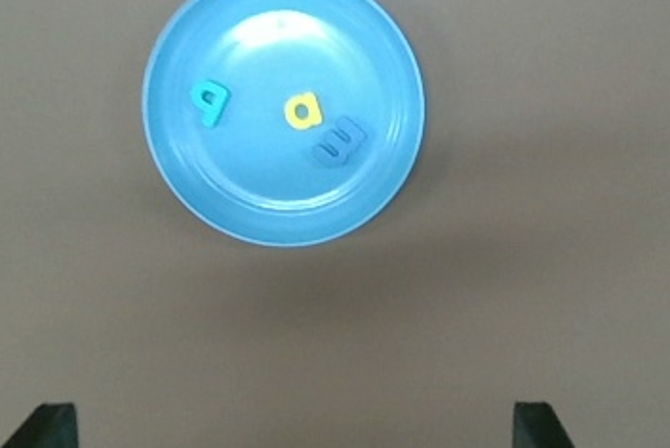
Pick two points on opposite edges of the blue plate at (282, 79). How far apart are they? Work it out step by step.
Real span ≈ 19.6 cm
Edges: (143, 105), (423, 105)
Apparent span = 423 - 143 = 280 px
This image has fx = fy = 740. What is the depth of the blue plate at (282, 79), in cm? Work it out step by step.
Depth = focal length * real span / apparent span = 740 * 19.6 / 280 = 51.8 cm
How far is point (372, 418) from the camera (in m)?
0.57
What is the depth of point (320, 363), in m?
0.57
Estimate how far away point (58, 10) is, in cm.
53.1
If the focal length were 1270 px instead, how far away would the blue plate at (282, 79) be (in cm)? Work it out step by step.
Depth = focal length * real span / apparent span = 1270 * 19.6 / 280 = 88.9 cm
